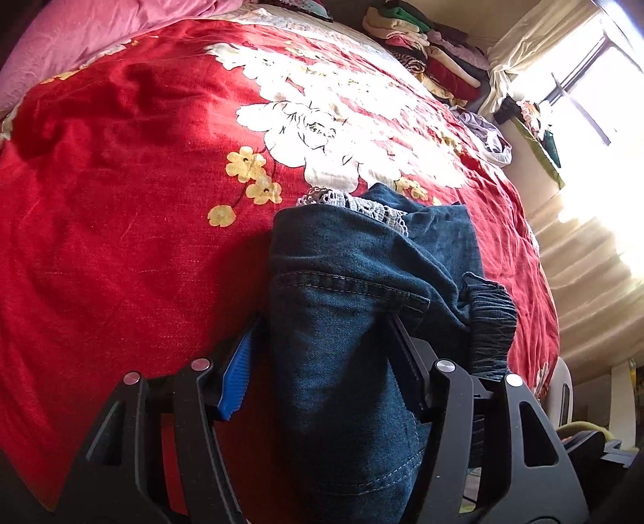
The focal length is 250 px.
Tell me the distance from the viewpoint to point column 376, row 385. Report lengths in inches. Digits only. 3.6
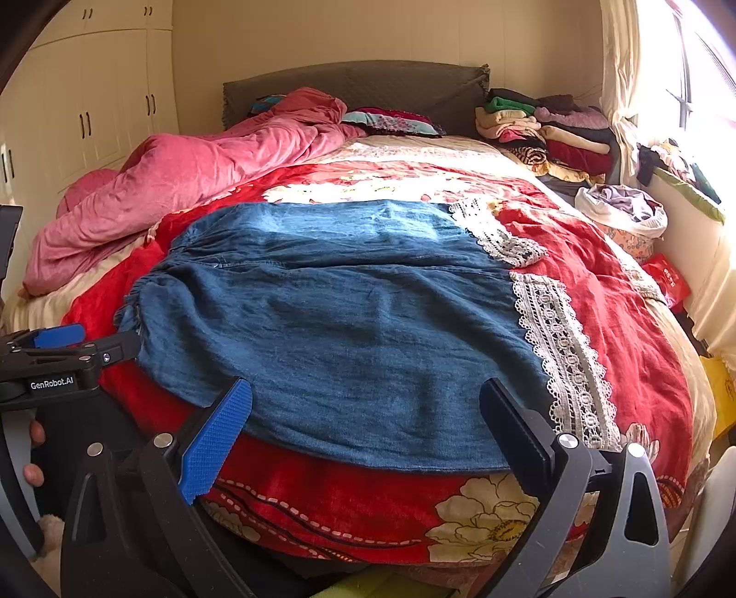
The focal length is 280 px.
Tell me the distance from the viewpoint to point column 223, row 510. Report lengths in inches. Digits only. 6.3
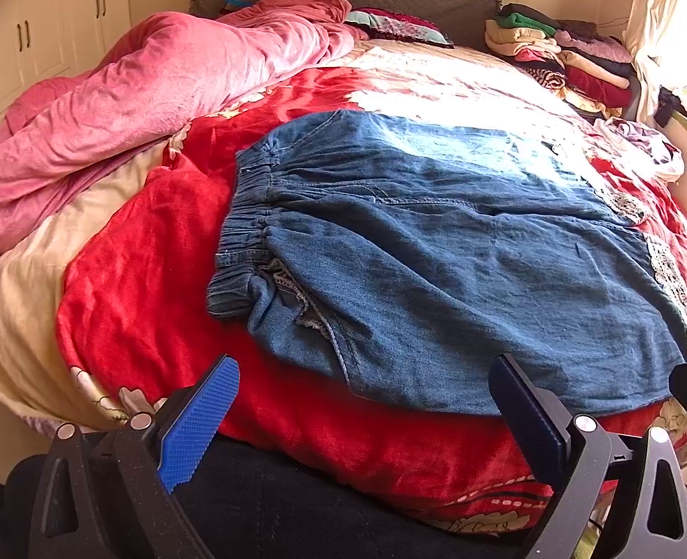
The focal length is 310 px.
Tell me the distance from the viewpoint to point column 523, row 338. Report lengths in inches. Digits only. 6.7
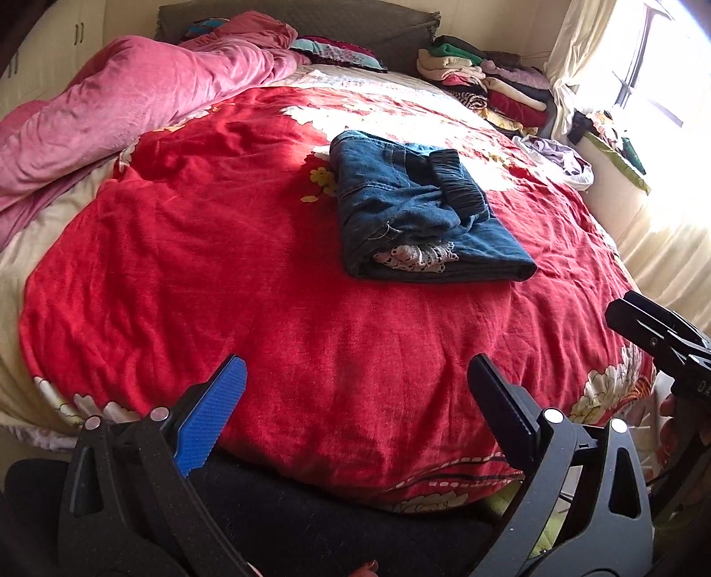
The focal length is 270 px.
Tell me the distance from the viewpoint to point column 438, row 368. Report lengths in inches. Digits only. 7.0
